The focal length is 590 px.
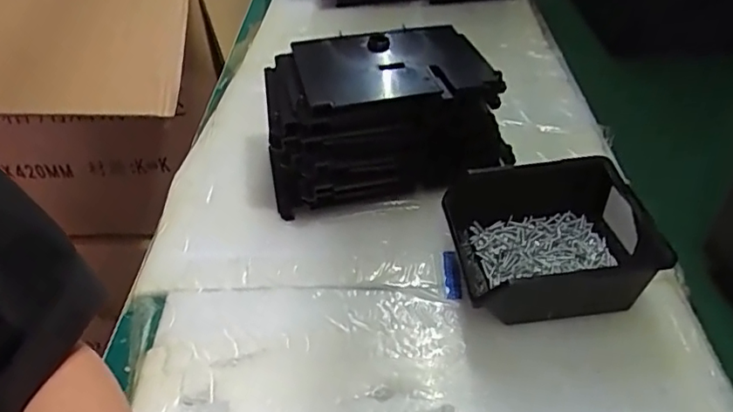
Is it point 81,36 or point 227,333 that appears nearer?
point 227,333

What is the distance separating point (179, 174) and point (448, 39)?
307 mm

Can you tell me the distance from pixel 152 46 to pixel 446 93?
1.228 feet

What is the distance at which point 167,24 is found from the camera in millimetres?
700

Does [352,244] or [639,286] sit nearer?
[639,286]

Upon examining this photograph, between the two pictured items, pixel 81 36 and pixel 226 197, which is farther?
pixel 81 36

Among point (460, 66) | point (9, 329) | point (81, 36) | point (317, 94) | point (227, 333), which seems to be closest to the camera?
point (9, 329)

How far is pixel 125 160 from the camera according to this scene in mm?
881

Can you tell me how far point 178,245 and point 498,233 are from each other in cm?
27.6

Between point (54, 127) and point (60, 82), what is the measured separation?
0.198 m

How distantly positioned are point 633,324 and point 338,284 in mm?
217

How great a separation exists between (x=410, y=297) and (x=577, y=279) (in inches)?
4.96

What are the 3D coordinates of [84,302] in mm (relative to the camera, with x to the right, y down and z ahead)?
(-143, 49, 298)

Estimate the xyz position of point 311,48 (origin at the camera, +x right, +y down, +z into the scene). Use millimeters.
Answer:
(-54, -155, 579)

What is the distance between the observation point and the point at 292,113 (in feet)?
1.622

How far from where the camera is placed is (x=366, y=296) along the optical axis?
1.490 feet

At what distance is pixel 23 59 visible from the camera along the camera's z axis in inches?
27.53

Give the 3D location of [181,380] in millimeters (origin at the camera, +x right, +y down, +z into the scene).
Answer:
(-131, 123, 413)

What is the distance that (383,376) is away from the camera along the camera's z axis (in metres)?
0.401

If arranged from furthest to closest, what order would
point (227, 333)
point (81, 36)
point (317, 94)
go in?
point (81, 36) → point (317, 94) → point (227, 333)

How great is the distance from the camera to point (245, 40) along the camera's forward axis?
824 millimetres

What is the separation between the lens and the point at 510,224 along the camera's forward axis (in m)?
0.478

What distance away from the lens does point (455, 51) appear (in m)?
0.572
